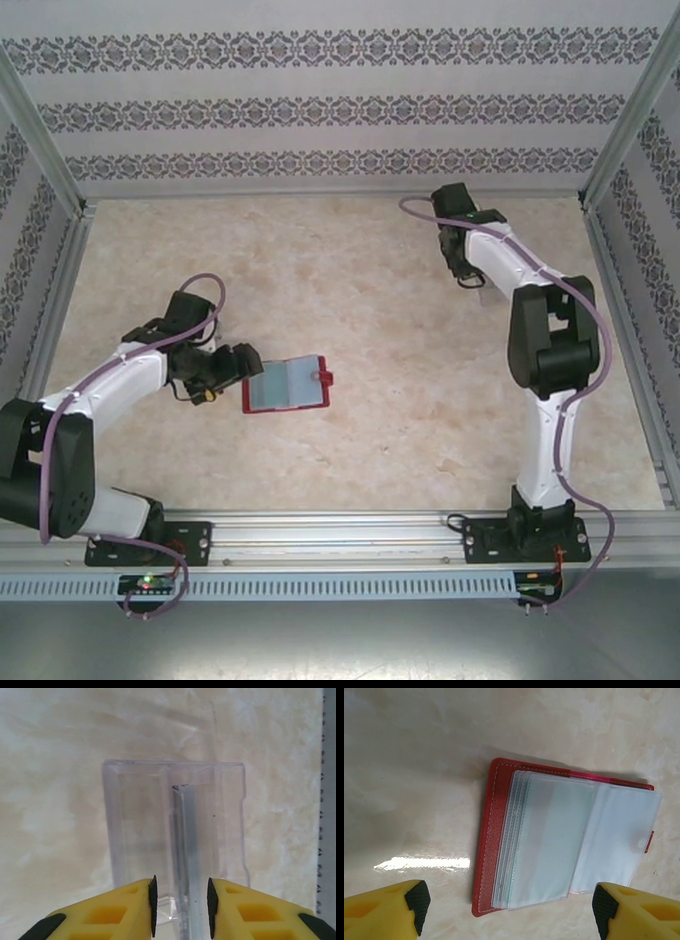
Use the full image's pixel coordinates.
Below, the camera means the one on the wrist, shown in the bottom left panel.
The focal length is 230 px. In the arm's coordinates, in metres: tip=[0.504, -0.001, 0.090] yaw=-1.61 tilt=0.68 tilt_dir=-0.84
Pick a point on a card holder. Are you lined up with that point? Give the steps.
Card holder: at (176, 819)
Where the gripper would land if lowered straight down: (124, 853)
Gap right in the picture ≈ 0.043 m
Gap up in the picture ≈ 0.023 m
Picture right, in the arm's axes = (cos(yaw), sin(yaw)) = (cos(-1.61), sin(-1.61)) = (-0.039, -0.999)
Picture up, in the arm's axes = (-sin(yaw), cos(yaw)) = (0.999, -0.039)
Move = gap right × picture right + gap up × picture up = 0.043 × (-0.039, -0.999) + 0.023 × (0.999, -0.039) = (0.021, -0.044) m
New position = tip + move = (0.504, -0.001) + (0.021, -0.044) = (0.525, -0.045) m
Length of the move = √(0.021² + (-0.044)²) = 0.049 m
Lined up (within 0.02 m)? 0.049 ≥ 0.02, so no
